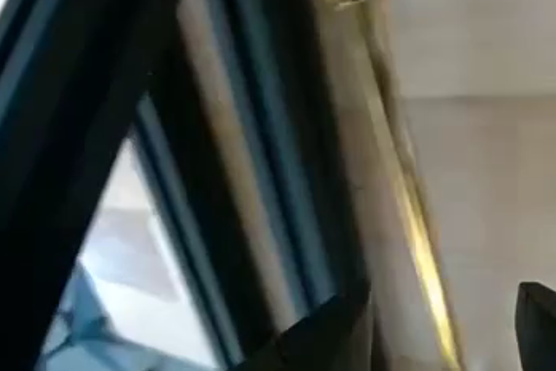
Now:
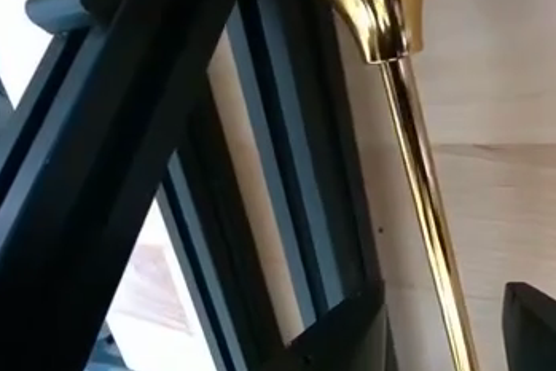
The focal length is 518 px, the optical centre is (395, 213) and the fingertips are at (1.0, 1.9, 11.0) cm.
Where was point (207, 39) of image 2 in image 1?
out of view
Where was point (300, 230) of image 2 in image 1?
[280, 192]
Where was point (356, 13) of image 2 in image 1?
out of view
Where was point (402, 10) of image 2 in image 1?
out of view
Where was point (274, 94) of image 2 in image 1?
[250, 52]
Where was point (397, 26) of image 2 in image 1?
out of view
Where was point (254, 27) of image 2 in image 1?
out of view
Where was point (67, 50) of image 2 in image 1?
out of view
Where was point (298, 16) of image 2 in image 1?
out of view
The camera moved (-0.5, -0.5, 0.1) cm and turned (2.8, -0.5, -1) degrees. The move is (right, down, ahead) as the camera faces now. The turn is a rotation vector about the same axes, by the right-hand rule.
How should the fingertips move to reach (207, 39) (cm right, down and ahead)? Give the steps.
Same point in image 1: out of view, so can't triangulate
Depth by eye ≈ 10.3 cm
Right of the camera = (x − centre x) × depth ÷ focal length = (207 − 395) × 10.3 ÷ 518 = -3.7 cm
Down from the camera = (y − centre y) × depth ÷ focal length = (39 − 213) × 10.3 ÷ 518 = -3.5 cm
Offset = (right, down, depth) − fingertips = (-3.7, -3.5, 10.3) − (1.0, 1.9, 11.0) = (-4.7, -5.4, -0.7) cm
Between the fingers? no
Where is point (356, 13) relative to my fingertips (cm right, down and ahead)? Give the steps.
Same point in image 1: out of view, so can't triangulate
Depth by eye ≈ 9.1 cm
Right of the camera = (x − centre x) × depth ÷ focal length = (356 − 395) × 9.1 ÷ 518 = -0.7 cm
Down from the camera = (y − centre y) × depth ÷ focal length = (13 − 213) × 9.1 ÷ 518 = -3.5 cm
Offset = (right, down, depth) − fingertips = (-0.7, -3.5, 9.1) − (1.0, 1.9, 11.0) = (-1.7, -5.4, -1.9) cm
Between the fingers? no
